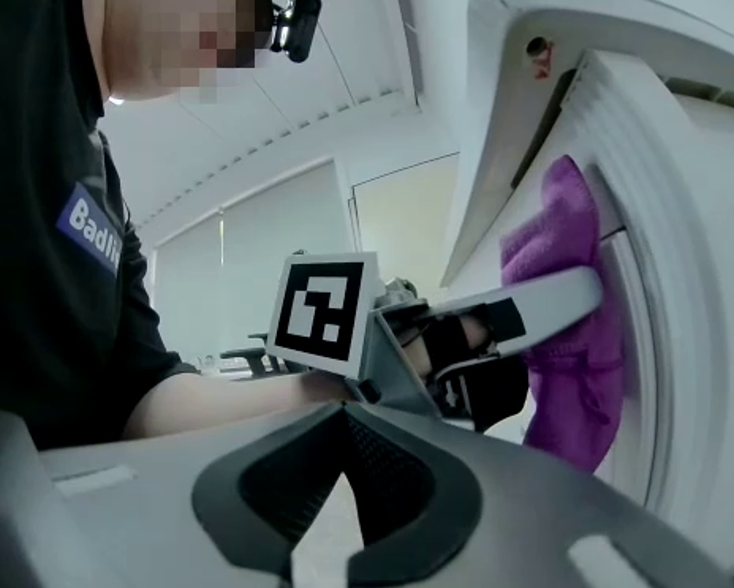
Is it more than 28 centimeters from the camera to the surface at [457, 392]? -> No
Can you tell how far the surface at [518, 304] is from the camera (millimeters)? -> Roughly 108 millimeters
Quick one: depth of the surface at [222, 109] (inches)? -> Roughly 68.9 inches
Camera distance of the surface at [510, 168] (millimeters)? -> Roughly 196 millimeters
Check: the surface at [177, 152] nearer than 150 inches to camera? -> Yes
